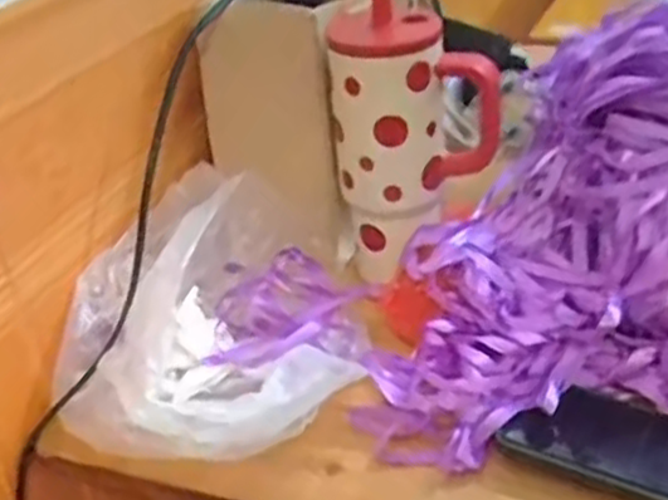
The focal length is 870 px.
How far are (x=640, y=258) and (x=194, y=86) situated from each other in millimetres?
393

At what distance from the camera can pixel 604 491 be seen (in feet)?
1.715

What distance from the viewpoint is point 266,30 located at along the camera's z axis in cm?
67.7

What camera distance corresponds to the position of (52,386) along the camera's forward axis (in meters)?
0.631

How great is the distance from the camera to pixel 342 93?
655 mm

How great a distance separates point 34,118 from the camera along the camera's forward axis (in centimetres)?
59.9

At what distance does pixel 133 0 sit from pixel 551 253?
37.3cm

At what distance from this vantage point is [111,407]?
594mm

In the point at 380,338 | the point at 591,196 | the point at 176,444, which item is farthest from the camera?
the point at 380,338

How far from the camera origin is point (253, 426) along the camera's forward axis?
1.777 feet

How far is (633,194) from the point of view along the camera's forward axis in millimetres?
605

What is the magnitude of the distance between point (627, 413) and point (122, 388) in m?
0.339

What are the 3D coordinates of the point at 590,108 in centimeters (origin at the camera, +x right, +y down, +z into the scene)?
(19.3, -10.7, 65.2)

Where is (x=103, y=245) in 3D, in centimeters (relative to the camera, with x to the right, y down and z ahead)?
(-17.7, -0.3, 67.7)

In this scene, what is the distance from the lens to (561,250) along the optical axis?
2.126 feet

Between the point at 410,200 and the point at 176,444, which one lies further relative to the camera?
the point at 410,200

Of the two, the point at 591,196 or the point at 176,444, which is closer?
the point at 176,444

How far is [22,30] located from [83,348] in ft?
0.733

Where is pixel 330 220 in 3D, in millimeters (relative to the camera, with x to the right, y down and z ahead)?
(-3, -26, 764)

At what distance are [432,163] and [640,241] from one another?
0.165 m

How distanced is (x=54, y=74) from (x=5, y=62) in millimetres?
45

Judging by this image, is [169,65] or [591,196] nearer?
[591,196]

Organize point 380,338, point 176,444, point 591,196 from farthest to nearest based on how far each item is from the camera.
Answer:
point 380,338
point 591,196
point 176,444
